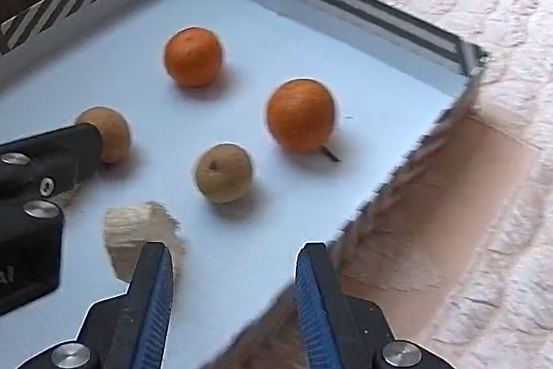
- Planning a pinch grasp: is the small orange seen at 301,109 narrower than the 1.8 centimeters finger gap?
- no
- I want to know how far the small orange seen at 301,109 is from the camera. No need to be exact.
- 21 centimeters
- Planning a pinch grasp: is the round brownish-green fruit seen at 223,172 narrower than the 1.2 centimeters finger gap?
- no
